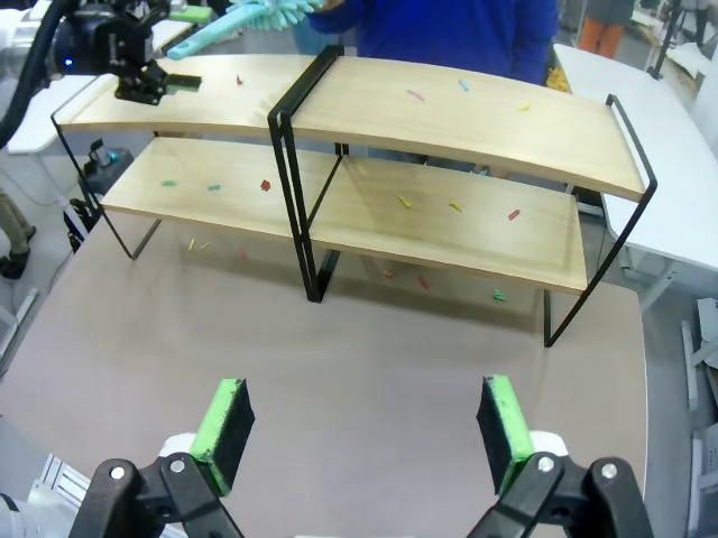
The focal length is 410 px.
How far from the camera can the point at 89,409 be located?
1.845 ft

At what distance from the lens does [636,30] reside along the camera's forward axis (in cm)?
224.4

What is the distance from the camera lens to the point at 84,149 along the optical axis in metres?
2.113

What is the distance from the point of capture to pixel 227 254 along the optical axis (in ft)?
2.448

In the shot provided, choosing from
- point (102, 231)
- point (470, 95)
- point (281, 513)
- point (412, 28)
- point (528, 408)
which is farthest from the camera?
point (102, 231)

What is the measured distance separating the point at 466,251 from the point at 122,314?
2.016 ft

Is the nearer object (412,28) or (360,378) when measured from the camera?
(360,378)

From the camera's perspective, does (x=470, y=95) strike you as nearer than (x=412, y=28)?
Yes

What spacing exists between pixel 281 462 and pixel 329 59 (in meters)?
0.554

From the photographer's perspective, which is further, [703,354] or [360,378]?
[703,354]

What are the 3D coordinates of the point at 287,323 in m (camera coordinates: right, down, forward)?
(-0.119, 0.075, 0.660)

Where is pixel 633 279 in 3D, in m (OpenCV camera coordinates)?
(1.240, 0.008, 1.544)

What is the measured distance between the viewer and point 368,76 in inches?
18.46

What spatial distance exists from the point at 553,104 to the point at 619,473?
0.489 meters

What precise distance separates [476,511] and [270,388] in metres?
0.353

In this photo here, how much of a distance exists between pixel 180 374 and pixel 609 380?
0.715 meters

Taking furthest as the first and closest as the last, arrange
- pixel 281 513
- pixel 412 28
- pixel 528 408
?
pixel 412 28
pixel 528 408
pixel 281 513

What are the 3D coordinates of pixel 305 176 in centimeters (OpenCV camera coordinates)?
(-8.7, -16.4, 63.5)

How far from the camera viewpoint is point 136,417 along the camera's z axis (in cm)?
56.0

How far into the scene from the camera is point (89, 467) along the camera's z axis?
0.503m

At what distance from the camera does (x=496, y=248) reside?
0.535 meters

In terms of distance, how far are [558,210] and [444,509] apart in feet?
1.567

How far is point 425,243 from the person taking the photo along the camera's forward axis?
0.543 m
